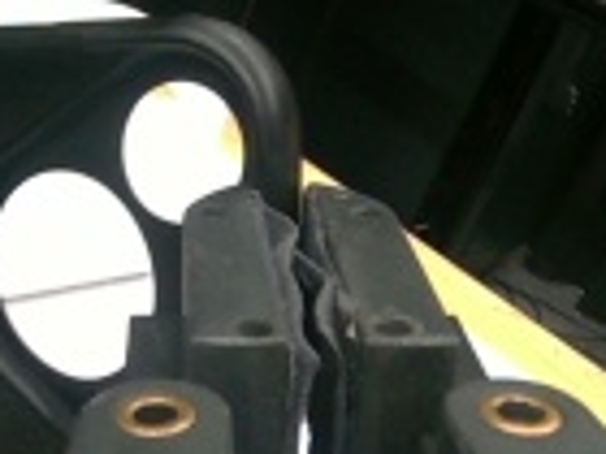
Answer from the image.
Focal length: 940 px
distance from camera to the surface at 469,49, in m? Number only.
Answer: 1.59
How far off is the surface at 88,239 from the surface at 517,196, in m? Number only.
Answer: 1.45
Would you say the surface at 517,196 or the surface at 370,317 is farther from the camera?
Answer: surface at 517,196
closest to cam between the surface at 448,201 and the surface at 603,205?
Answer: surface at 448,201
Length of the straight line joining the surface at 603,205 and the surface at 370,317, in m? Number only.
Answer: 2.20
